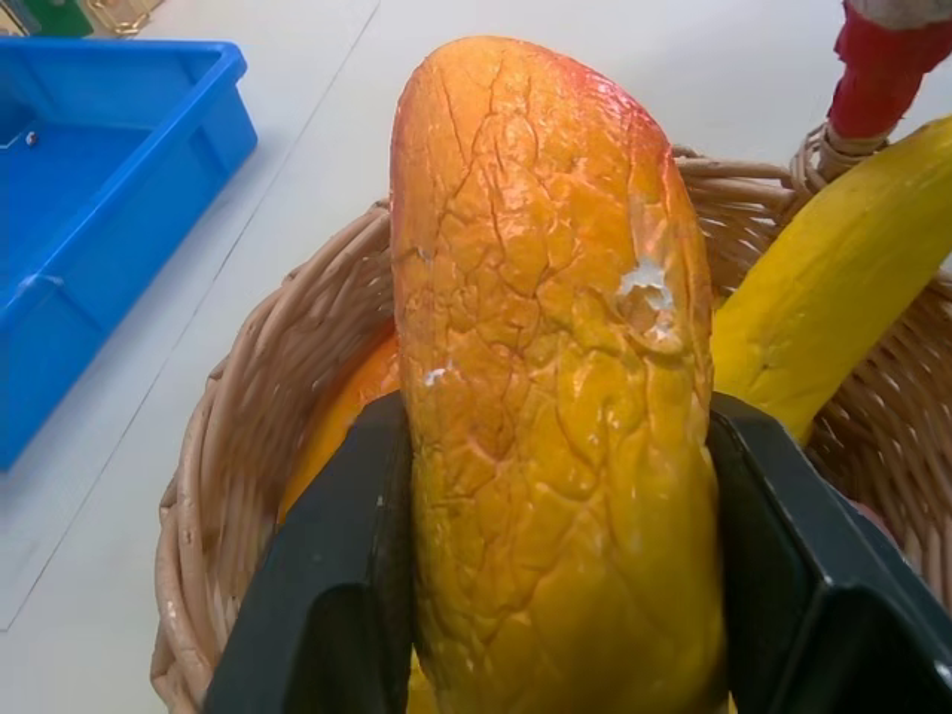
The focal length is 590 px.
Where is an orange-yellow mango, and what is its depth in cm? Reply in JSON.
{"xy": [552, 387], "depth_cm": 6.6}
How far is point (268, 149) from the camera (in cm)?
39.2
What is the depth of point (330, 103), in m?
0.413
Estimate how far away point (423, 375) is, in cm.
7.3
